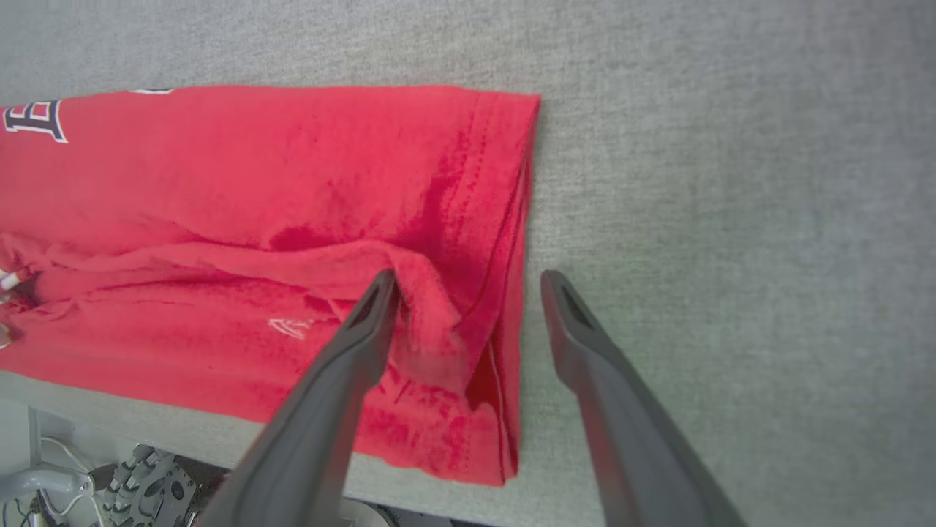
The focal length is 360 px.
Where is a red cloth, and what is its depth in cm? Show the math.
Pixel: (213, 207)
Endpoints: (251, 419), (271, 88)
Size in pixels = sqrt((271 - 251)^2 + (419 - 88)^2) = 332 px
Physical size ≈ 13.6 cm
Distance from the camera = focal length * physical size / size in pixels = 360 * 13.6 / 332 = 14.7 cm
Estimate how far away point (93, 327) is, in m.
0.172
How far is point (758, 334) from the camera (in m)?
0.101
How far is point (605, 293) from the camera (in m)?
0.110
